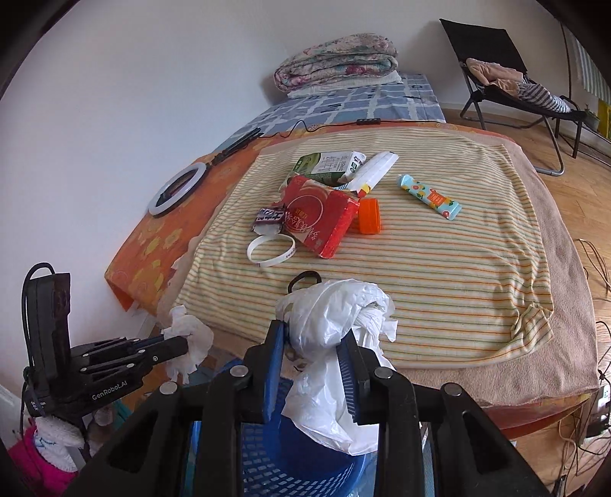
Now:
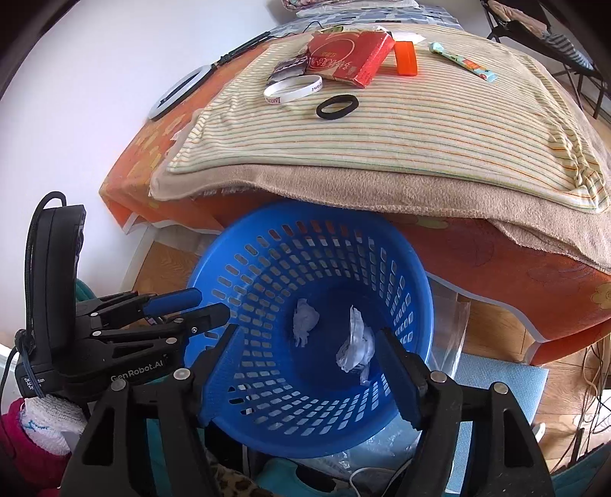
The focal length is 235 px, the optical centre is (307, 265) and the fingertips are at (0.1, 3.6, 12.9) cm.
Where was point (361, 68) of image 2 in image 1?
[326, 243]
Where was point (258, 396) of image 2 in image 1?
[252, 479]
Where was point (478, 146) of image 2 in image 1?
[416, 329]
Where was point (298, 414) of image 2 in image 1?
[282, 492]
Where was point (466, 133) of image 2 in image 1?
[409, 314]
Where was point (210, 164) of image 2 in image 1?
[207, 323]
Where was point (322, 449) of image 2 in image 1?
out of view
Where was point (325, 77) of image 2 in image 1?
[298, 241]
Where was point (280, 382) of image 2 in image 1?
[270, 467]
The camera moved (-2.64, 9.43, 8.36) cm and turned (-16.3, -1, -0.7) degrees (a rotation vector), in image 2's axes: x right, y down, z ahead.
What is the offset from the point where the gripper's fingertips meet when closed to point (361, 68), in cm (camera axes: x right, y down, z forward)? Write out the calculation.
Match in image 1: (326, 243)
Lens distortion: too large to triangulate
Depth by eye ≈ 16.5 cm
Right of the camera ≈ 5.3 cm
Down from the camera ≈ -19.3 cm
From the fingertips = (right, down, depth) - fingertips = (5.3, -19.3, 16.5) - (0.1, 3.6, 12.9) = (5.2, -22.9, 3.6) cm
Between the fingers? no
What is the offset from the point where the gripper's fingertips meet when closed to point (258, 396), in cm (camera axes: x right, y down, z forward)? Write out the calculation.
Match in image 1: (252, 479)
Lens distortion: too large to triangulate
Depth by eye ≈ 25.1 cm
Right of the camera ≈ -5.9 cm
Down from the camera ≈ 15.9 cm
From the fingertips = (right, down, depth) - fingertips = (-5.9, 15.9, 25.1) - (0.1, 3.6, 12.9) = (-6.0, 12.3, 12.2) cm
Between the fingers? no
